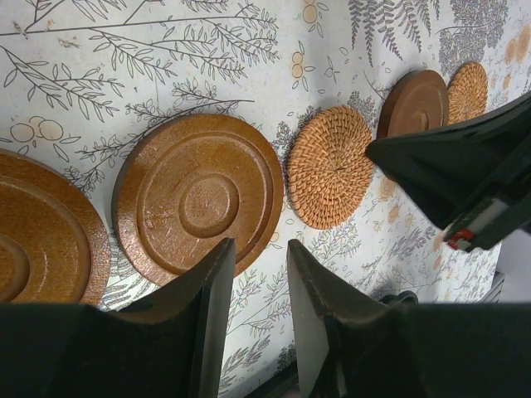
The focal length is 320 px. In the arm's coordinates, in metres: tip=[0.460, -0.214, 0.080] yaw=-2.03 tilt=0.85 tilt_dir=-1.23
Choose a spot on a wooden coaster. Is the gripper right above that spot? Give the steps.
Wooden coaster: at (200, 182)
Where the gripper would land: (198, 210)
Gap right in the image ≈ 0.002 m
Gap up in the image ≈ 0.017 m
Image right, in the arm's axes = (cos(yaw), sin(yaw)) = (cos(-2.03), sin(-2.03)) = (-0.443, -0.896)
Image up, in the arm's axes = (-sin(yaw), cos(yaw)) = (0.896, -0.443)
Move = gap right × image right + gap up × image up = 0.002 × (-0.443, -0.896) + 0.017 × (0.896, -0.443) = (0.014, -0.009) m
New position = tip + move = (0.460, -0.214) + (0.014, -0.009) = (0.474, -0.223) m
Distance to move = √(0.014² + (-0.009)²) = 0.017 m
Lined up (within 0.02 m)? 0.017 < 0.02, so yes
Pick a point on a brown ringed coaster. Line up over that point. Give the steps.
Brown ringed coaster: at (416, 105)
Where the gripper would land: (198, 210)
Gap right in the image ≈ 0.222 m
Gap up in the image ≈ 0.059 m
Image right, in the arm's axes = (cos(yaw), sin(yaw)) = (cos(-2.03), sin(-2.03)) = (-0.443, -0.896)
Image up, in the arm's axes = (-sin(yaw), cos(yaw)) = (0.896, -0.443)
Move = gap right × image right + gap up × image up = 0.222 × (-0.443, -0.896) + 0.059 × (0.896, -0.443) = (-0.045, -0.225) m
New position = tip + move = (0.460, -0.214) + (-0.045, -0.225) = (0.415, -0.439) m
Distance to move = √((-0.045)² + (-0.225)²) = 0.229 m
Lined up to begin with (within 0.02 m)? 0.229 ≥ 0.02, so no
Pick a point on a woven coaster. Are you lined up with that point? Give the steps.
Woven coaster: at (328, 167)
Where the gripper would land: (198, 210)
Gap right in the image ≈ 0.112 m
Gap up in the image ≈ 0.013 m
Image right, in the arm's axes = (cos(yaw), sin(yaw)) = (cos(-2.03), sin(-2.03)) = (-0.443, -0.896)
Image up, in the arm's axes = (-sin(yaw), cos(yaw)) = (0.896, -0.443)
Move = gap right × image right + gap up × image up = 0.112 × (-0.443, -0.896) + 0.013 × (0.896, -0.443) = (-0.038, -0.106) m
New position = tip + move = (0.460, -0.214) + (-0.038, -0.106) = (0.422, -0.320) m
Distance to move = √((-0.038)² + (-0.106)²) = 0.113 m
Lined up (within 0.02 m)? 0.113 ≥ 0.02, so no
